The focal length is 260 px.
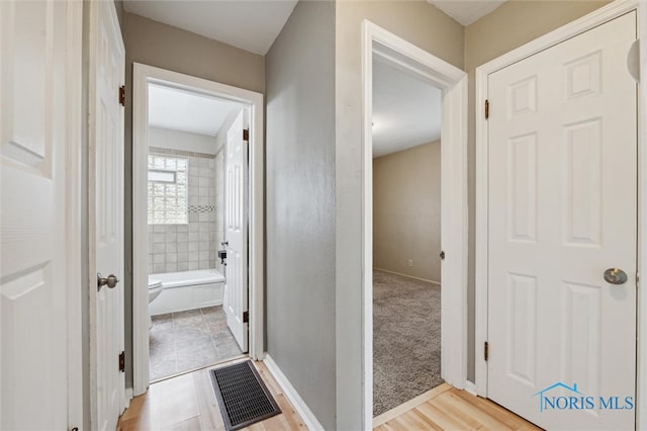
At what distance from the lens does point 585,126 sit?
1.29 m

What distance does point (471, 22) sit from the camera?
178 cm

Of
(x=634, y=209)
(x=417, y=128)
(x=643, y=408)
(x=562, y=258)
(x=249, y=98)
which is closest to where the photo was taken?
(x=643, y=408)

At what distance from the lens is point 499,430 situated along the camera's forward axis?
56.2 inches

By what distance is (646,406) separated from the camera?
53 cm

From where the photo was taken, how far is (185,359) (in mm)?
2139

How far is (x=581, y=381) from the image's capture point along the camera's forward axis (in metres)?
1.31

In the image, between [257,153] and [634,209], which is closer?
[634,209]

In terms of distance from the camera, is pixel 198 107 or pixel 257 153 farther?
pixel 198 107

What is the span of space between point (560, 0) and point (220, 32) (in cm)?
207

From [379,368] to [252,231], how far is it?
1453 millimetres

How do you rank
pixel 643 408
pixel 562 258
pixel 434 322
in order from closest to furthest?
pixel 643 408 < pixel 562 258 < pixel 434 322

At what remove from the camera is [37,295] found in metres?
0.63

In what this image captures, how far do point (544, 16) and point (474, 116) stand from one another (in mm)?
569

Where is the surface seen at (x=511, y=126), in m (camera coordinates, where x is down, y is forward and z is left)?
(-0.53, 1.56, -1.12)

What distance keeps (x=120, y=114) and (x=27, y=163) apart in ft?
3.87

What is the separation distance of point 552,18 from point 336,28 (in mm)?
1187

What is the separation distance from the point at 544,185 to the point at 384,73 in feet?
5.79

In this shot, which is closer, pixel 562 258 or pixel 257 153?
pixel 562 258

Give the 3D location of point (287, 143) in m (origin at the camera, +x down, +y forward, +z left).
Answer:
(-0.48, 1.76, 0.24)

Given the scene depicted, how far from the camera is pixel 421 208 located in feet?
16.7

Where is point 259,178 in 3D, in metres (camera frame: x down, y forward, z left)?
(-0.30, 2.10, 0.52)

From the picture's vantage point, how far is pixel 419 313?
10.6ft
